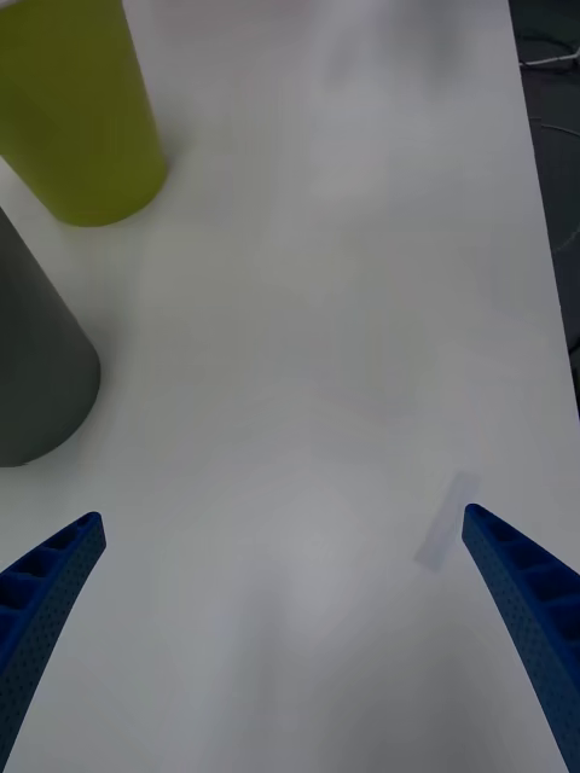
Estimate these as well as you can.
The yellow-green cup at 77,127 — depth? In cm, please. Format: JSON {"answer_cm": 44.1}
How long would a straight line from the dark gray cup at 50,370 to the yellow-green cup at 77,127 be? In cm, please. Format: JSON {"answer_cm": 24.1}
